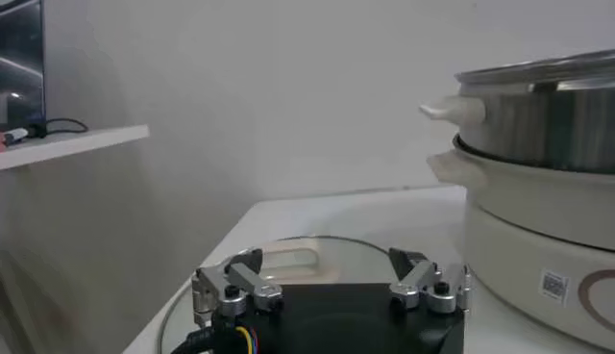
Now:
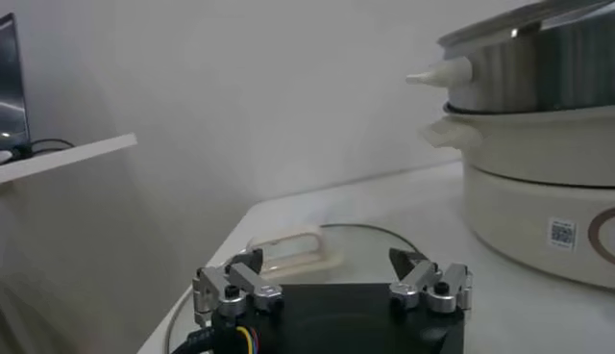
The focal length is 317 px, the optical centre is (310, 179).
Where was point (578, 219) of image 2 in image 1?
[570, 275]
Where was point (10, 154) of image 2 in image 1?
[25, 132]
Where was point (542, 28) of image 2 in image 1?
[559, 88]
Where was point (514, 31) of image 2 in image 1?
[531, 85]
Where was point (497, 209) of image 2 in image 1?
[493, 249]
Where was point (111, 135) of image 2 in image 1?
[124, 119]
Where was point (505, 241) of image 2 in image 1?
[498, 282]
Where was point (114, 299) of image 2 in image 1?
[109, 278]
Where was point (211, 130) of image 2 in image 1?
[222, 126]
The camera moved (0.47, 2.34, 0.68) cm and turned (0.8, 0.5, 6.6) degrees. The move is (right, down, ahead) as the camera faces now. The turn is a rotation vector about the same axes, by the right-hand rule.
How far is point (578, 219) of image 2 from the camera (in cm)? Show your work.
Match in image 1: (570, 275)
Lens distortion: small
Without the rotation = (570, 275) rotated by (-0.8, -0.5, -6.6) degrees = (576, 249)
Shift in y = 249 − 219 = 30 px
Pixels from centre = 249 − 179 = 70 px
Depth = (focal length × move down − pixels from centre × move ahead) ÷ shift = (317 × 2.34 − 70 × 0.68) ÷ 30 = (741.78 − 47.6) ÷ 30 = 694.18 ÷ 30 = 23.1 cm
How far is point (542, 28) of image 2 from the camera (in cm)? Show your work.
Match in image 1: (559, 88)
Lens distortion: small
Without the rotation = (559, 88) rotated by (-0.8, -0.5, -6.6) degrees = (542, 66)
Shift in y = 66 − 28 = 38 px
Pixels from centre = 66 − 179 = -113 px
Depth = (focal length × move down − pixels from centre × move ahead) ÷ shift = (317 × 2.34 − (-113) × 0.68) ÷ 38 = (741.78 − (-76.84)) ÷ 38 = 818.62 ÷ 38 = 21.5 cm
